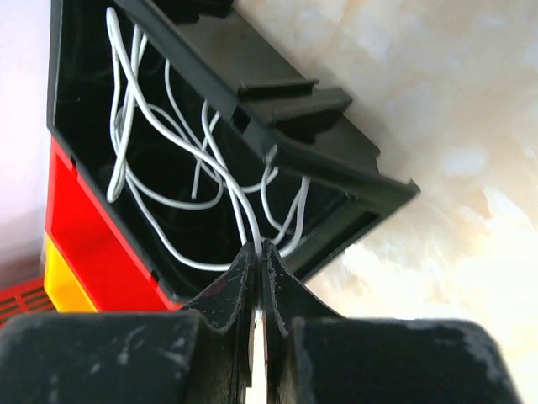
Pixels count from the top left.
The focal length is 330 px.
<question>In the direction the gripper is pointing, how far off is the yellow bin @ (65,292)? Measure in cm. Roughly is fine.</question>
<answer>8 cm.</answer>
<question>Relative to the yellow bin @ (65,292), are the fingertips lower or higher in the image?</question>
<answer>Higher.</answer>
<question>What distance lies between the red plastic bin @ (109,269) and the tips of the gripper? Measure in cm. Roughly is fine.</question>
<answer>20 cm.</answer>
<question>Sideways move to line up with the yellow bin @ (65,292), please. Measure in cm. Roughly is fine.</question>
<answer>Left 22 cm.</answer>
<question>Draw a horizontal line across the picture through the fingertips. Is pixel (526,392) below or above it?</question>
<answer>Below.</answer>
